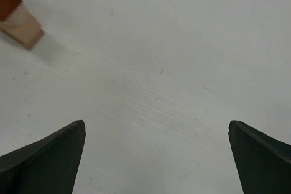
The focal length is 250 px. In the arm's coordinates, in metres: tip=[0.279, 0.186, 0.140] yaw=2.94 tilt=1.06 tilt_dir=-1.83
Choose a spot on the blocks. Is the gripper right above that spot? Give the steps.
Blocks: pixel (1, 9)
Where the gripper would land: (148, 129)
Gap right in the picture ≈ -0.146 m
Gap up in the picture ≈ 0.111 m
Picture right, in the arm's axes = (cos(yaw), sin(yaw)) = (cos(2.94), sin(2.94)) = (-0.980, 0.200)
Picture up, in the arm's axes = (-sin(yaw), cos(yaw)) = (-0.200, -0.980)
Move = gap right × picture right + gap up × picture up = -0.146 × (-0.980, 0.200) + 0.111 × (-0.200, -0.980) = (0.121, -0.138) m
Target = tip + move = (0.279, 0.186) + (0.121, -0.138) = (0.400, 0.048) m
Distance to move = √(0.121² + (-0.138)²) = 0.184 m
Lined up (within 0.02 m)? 0.184 ≥ 0.02, so no
